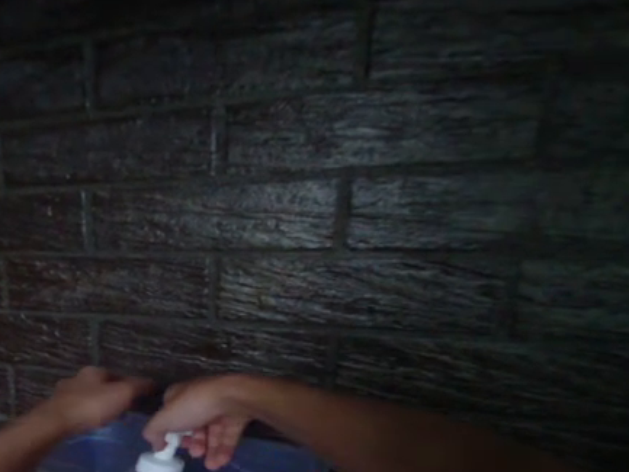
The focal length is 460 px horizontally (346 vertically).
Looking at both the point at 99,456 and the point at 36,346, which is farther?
the point at 36,346

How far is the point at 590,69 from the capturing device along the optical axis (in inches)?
20.58

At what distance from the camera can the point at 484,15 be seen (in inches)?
21.10

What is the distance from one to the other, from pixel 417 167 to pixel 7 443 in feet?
1.600

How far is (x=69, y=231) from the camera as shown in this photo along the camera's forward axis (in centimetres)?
56.4

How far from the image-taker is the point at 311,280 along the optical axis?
53.5 cm

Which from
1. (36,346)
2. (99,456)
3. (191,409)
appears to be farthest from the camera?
(36,346)

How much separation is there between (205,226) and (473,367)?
1.175 ft

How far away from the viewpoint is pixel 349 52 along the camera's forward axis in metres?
0.548

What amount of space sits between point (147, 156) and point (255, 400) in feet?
1.382

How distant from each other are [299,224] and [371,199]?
8.0 centimetres

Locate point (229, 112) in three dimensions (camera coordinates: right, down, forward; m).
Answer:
(-0.099, -0.176, 0.559)

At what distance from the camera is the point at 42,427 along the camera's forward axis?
0.247 metres

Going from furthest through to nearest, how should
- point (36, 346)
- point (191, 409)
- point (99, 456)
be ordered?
point (36, 346) → point (99, 456) → point (191, 409)

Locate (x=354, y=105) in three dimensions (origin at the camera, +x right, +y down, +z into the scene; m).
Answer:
(0.032, -0.167, 0.546)

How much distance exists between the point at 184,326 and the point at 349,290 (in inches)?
8.10

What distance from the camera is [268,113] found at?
555mm

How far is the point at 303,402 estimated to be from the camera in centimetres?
25.8

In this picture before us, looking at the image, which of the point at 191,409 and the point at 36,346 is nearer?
the point at 191,409

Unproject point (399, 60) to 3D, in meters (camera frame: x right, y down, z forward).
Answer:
(0.070, -0.214, 0.542)

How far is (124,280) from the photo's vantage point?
555 millimetres

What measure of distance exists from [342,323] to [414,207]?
17.4 cm
